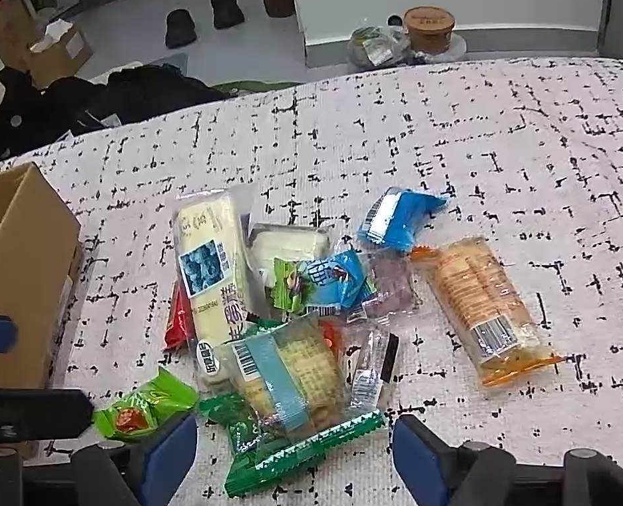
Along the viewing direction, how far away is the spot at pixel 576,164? The z-distance from the camera to the spot at pixel 576,164 is 0.343 m.
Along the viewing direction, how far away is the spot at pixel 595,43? The z-distance from the camera to the spot at pixel 595,43 is 1.293 m.
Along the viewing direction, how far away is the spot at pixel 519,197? The z-distance from the camera to the spot at pixel 519,197 is 0.336 m.
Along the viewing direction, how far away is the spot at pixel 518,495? The z-distance from the camera to the spot at pixel 518,495 is 0.079 m.
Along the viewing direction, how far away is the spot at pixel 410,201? The z-distance from the camera to the spot at pixel 410,201 is 0.324 m.
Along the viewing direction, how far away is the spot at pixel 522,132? The z-distance from the camera to the spot at pixel 522,132 is 0.375 m.
